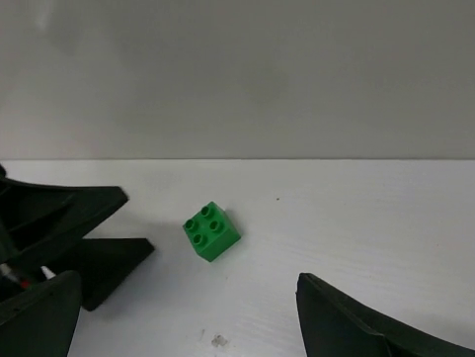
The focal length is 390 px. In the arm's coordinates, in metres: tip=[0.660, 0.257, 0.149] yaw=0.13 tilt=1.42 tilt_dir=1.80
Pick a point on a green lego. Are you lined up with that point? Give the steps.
Green lego: at (211, 233)
Going straight down, the gripper lands at: (300, 347)
Error right in the image ≈ -0.050 m
Error up in the image ≈ 0.084 m
Image right, in the arm's axes = (cos(yaw), sin(yaw)) = (cos(0.13), sin(0.13)) = (0.992, 0.130)
Image up, in the arm's axes = (-sin(yaw), cos(yaw)) = (-0.130, 0.992)
Move = error right × image right + error up × image up = -0.050 × (0.992, 0.130) + 0.084 × (-0.130, 0.992) = (-0.061, 0.077) m
Target = tip + move = (0.660, 0.257) + (-0.061, 0.077) = (0.599, 0.334) m
Distance to move = √((-0.061)² + 0.077²) = 0.098 m
Lined up (within 0.02 m)? 0.098 ≥ 0.02, so no
